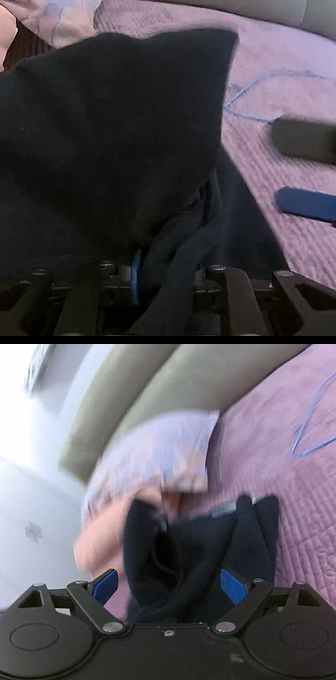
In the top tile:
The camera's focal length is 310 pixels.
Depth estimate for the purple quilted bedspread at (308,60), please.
652 mm

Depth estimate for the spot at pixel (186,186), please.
142 mm

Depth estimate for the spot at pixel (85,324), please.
62 mm

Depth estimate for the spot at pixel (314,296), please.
77 mm

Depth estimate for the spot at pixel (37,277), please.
86 mm

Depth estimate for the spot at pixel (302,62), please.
626 mm

